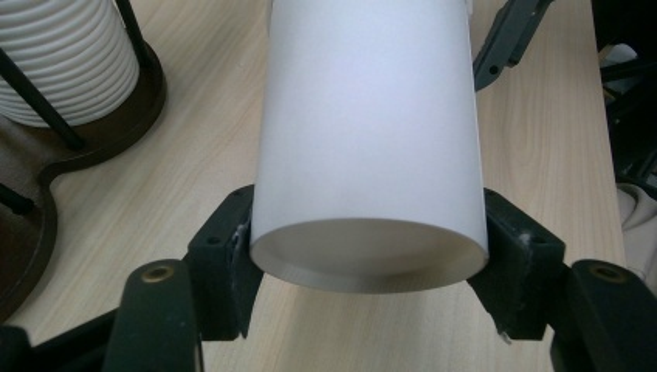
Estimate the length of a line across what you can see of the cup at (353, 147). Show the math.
Real span ≈ 4.8 cm
Edges: (261, 147), (479, 147)
Apparent span = 479 - 261 = 218 px
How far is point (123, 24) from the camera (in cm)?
17.8
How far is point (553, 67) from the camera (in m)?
0.291
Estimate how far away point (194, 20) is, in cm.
24.4
